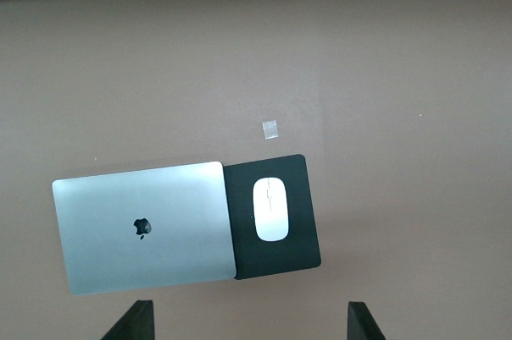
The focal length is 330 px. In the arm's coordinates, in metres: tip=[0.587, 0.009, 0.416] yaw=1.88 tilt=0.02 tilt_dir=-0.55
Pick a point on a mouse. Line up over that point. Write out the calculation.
Mouse: pixel (270, 206)
Spot straight below the gripper: (270, 197)
Offset right in the image ≈ 0.001 m
Offset up in the image ≈ -0.018 m
Image right, in the arm's axes = (cos(yaw), sin(yaw)) = (cos(1.88), sin(1.88)) = (-0.304, 0.953)
Image up, in the arm's axes = (-sin(yaw), cos(yaw)) = (-0.953, -0.304)
Move = offset right · image right + offset up · image up = 0.001 · (-0.304, 0.953) + (-0.018) · (-0.953, -0.304) = (0.017, 0.006) m
Goal = tip + move = (0.587, 0.009) + (0.017, 0.006) = (0.604, 0.015) m
Distance to move = √(0.017² + 0.006²) = 0.018 m
Lined up already (within 0.02 m)? 0.018 < 0.02, so yes
